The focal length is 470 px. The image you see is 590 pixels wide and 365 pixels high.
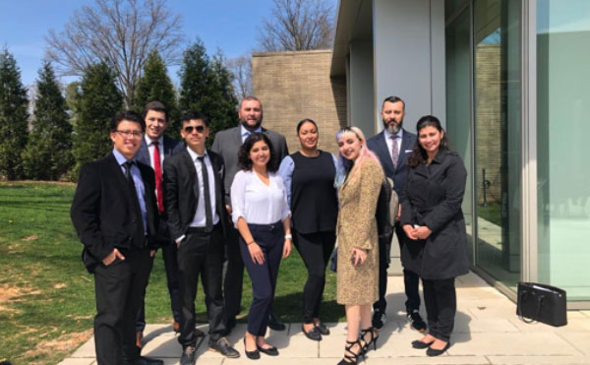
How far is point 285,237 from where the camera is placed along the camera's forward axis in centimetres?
370

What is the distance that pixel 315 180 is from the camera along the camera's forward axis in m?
3.76

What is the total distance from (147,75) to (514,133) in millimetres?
17994

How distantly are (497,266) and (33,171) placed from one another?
71.7 feet

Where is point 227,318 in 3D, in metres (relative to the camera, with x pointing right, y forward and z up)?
(-0.61, 4.19, -1.22)

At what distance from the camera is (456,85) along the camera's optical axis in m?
6.67

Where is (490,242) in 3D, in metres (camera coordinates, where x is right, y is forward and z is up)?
(2.45, 5.83, -0.75)

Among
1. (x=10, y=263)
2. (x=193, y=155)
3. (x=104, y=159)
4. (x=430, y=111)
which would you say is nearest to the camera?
(x=104, y=159)

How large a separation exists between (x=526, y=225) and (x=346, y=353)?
8.22ft

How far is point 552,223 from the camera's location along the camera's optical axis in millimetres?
4727

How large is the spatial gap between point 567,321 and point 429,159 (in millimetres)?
2199

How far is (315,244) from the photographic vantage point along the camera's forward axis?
12.7 feet

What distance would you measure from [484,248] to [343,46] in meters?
8.26

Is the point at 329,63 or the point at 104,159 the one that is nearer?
the point at 104,159

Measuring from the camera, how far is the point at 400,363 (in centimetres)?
352

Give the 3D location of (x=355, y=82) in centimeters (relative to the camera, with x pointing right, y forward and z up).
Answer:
(155, 1194, 257)

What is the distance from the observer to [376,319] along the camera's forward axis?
4.23 m

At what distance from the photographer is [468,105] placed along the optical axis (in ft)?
20.6

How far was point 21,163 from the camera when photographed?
71.5ft

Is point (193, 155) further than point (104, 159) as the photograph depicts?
Yes

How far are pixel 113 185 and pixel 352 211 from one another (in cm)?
164

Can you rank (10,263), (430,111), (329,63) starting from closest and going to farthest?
(430,111)
(10,263)
(329,63)

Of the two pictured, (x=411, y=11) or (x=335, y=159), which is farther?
(x=411, y=11)
